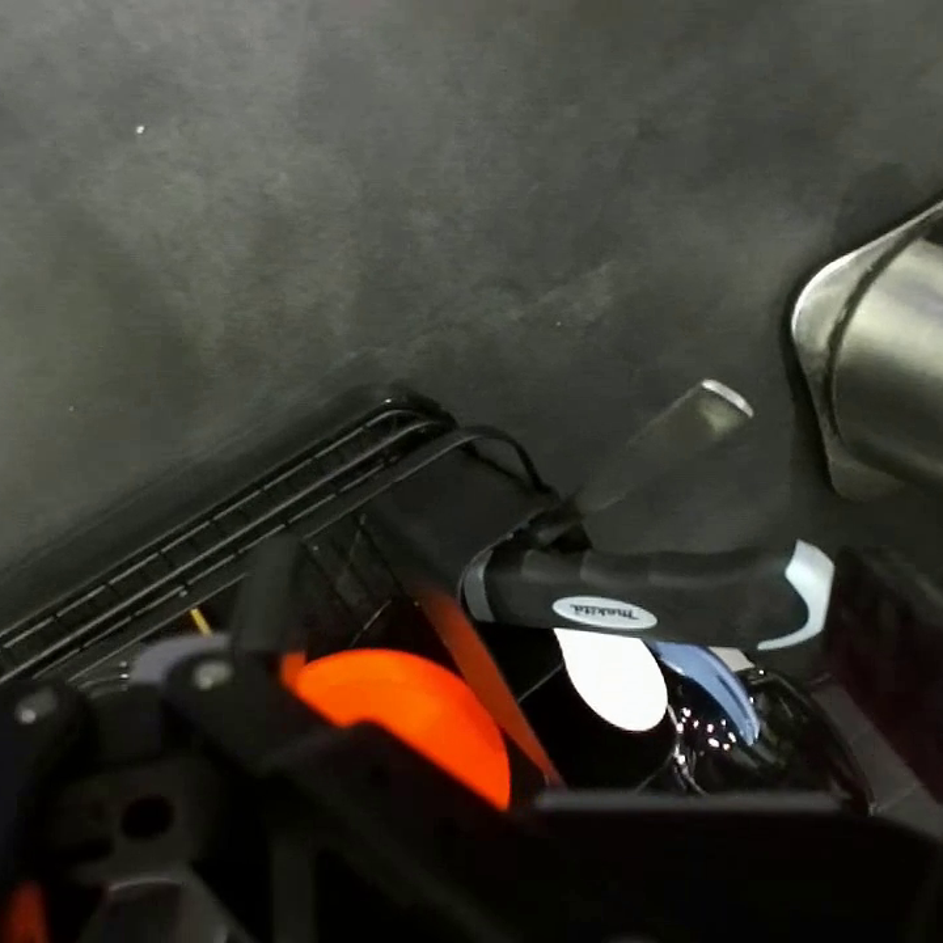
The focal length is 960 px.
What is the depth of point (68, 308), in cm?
42.4
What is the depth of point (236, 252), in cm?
43.3
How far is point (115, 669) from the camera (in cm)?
43.4
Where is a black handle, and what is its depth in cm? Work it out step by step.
Location: (673, 597)
Opposite edges: (464, 596), (800, 596)
Size in pixels = 800 - 464 = 336 px
Physical size ≈ 11.4 cm
Distance = focal length * physical size / size in pixels = 960 * 11.4 / 336 = 32.6 cm
